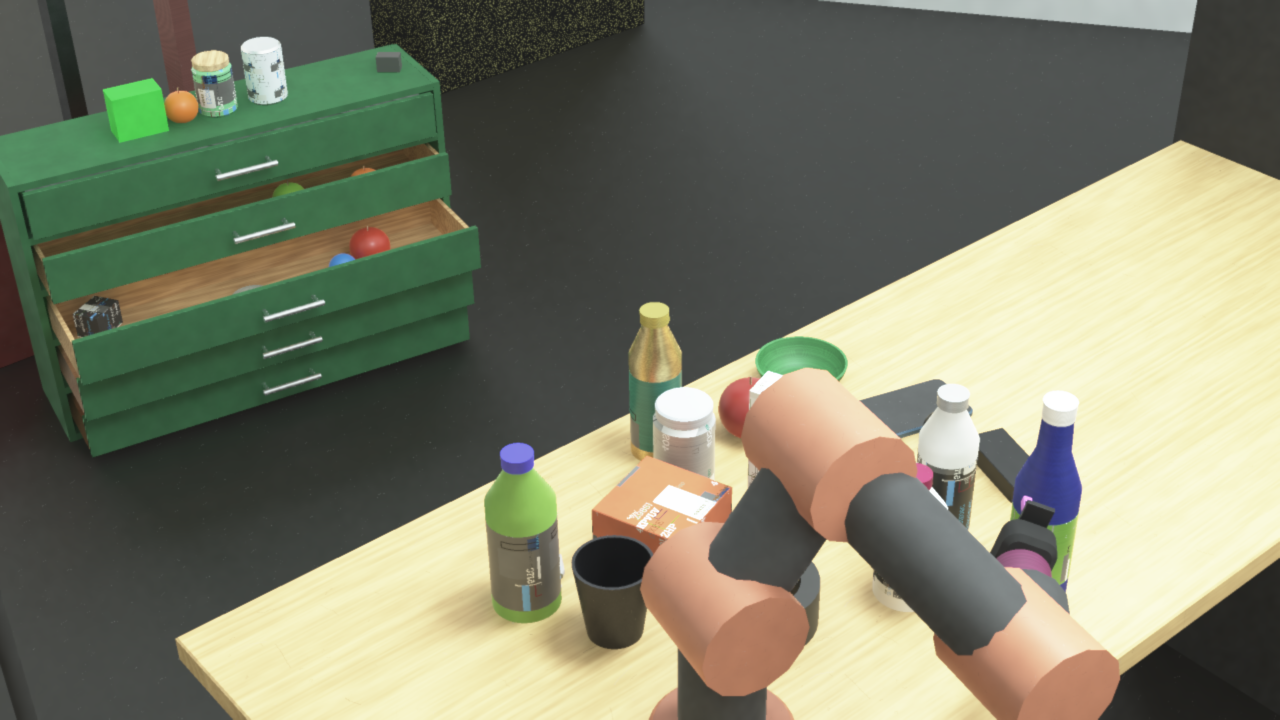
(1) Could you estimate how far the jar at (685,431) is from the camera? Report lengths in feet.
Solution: 5.7 ft
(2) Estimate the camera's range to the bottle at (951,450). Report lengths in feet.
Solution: 5.4 ft
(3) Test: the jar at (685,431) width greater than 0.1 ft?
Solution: yes
